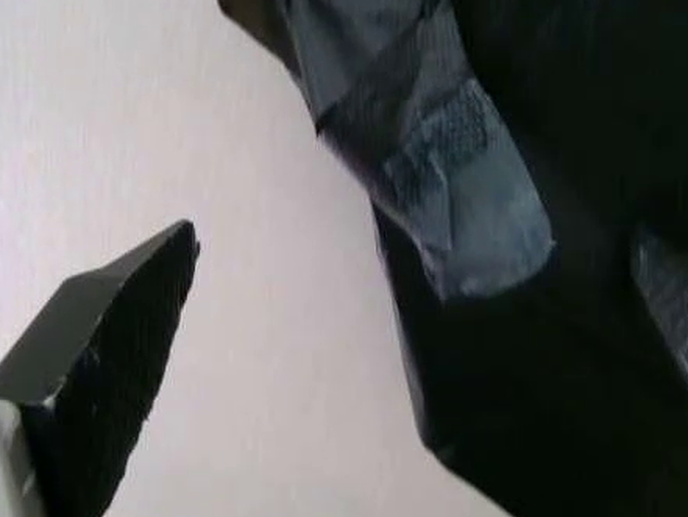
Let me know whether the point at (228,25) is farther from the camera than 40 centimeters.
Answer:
no
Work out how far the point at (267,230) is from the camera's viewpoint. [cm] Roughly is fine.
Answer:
I'd estimate 24 centimeters.
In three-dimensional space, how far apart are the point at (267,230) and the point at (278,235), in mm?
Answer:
I get 6 millimeters.
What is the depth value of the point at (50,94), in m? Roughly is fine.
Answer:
Around 0.23 meters.
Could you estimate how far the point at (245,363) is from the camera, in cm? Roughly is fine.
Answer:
Its depth is about 30 centimeters.
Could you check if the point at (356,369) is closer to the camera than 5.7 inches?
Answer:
no
